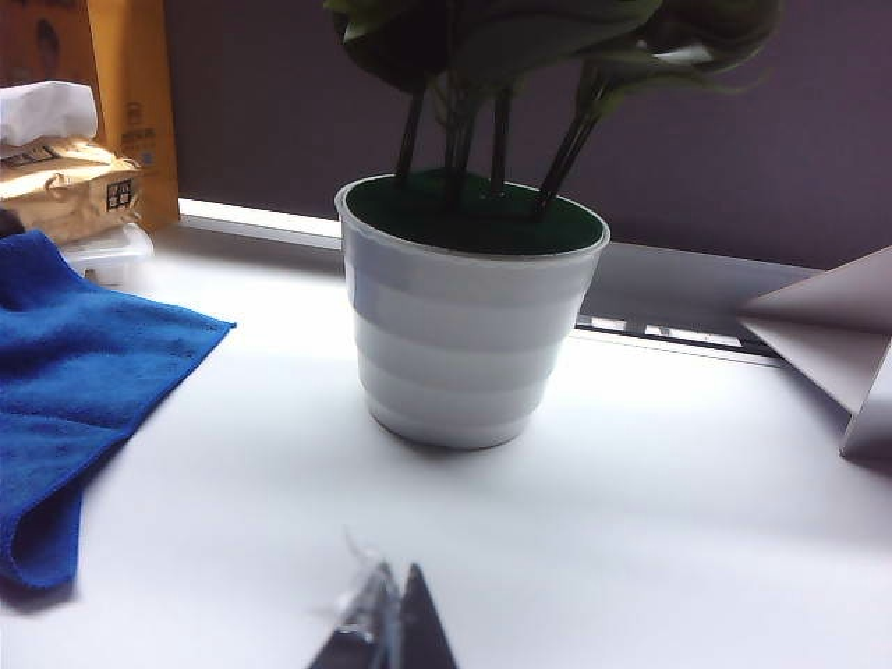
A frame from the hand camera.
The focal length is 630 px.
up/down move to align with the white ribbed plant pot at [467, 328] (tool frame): Down: 7.8 centimeters
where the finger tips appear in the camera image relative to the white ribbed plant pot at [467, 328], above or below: Below
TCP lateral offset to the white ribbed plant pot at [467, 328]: Right: 1.2 centimeters
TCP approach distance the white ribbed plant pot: 22.9 centimeters
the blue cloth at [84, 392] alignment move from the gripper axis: Left: 22.0 centimeters, then down: 13.8 centimeters
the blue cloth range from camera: 38.7 centimeters
